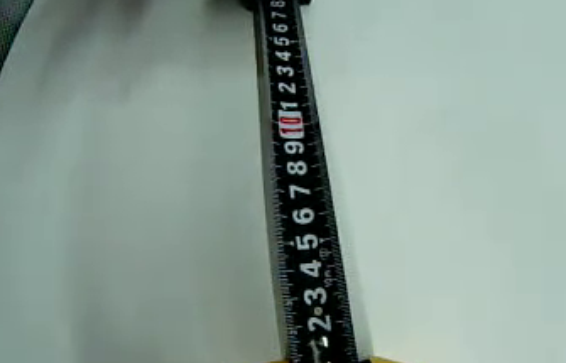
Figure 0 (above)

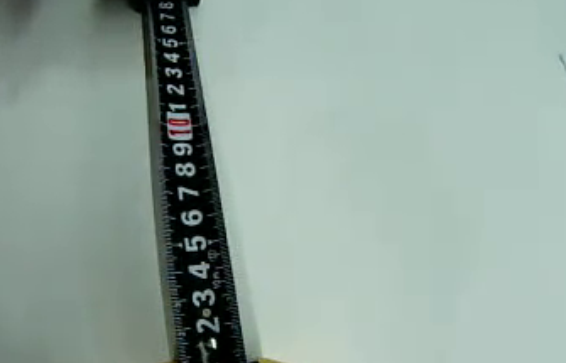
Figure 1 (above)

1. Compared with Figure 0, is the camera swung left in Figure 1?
no
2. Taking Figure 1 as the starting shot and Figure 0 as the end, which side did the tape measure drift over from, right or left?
left
